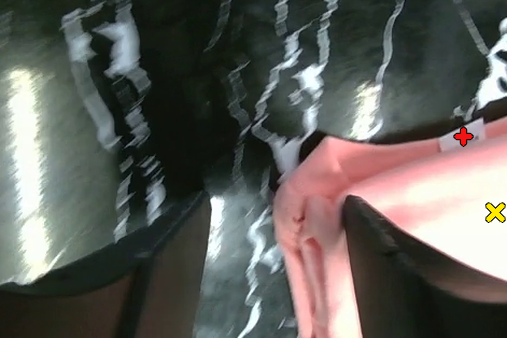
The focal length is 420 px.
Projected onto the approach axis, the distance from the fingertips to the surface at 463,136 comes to 46 millimetres.
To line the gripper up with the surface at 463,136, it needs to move 83 millimetres to the right.
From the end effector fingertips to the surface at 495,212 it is 89 millimetres.
